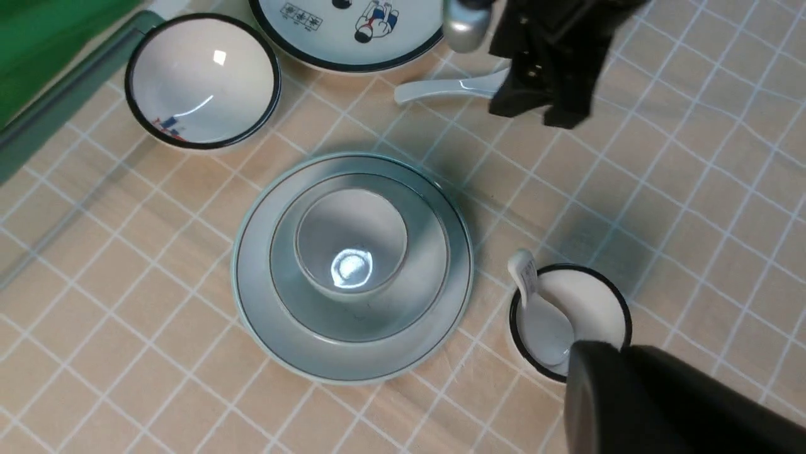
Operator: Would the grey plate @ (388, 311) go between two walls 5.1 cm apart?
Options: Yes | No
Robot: No
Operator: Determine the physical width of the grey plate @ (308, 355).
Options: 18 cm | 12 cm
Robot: 18 cm
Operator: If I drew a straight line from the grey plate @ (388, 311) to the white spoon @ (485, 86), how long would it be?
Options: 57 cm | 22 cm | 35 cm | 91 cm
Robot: 22 cm
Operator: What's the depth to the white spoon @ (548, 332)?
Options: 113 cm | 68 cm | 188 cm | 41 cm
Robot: 41 cm
